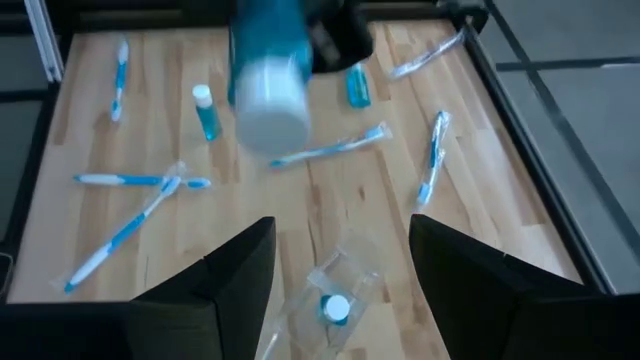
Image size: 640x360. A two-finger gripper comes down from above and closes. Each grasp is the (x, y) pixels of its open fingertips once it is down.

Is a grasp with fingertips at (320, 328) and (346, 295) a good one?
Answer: Yes

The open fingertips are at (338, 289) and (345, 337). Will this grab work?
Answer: Yes

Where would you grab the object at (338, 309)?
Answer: [[320, 293], [346, 335]]

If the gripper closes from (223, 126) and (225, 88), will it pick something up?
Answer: No

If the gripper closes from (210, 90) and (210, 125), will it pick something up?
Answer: Yes

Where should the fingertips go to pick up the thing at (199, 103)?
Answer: [[191, 107], [221, 109]]

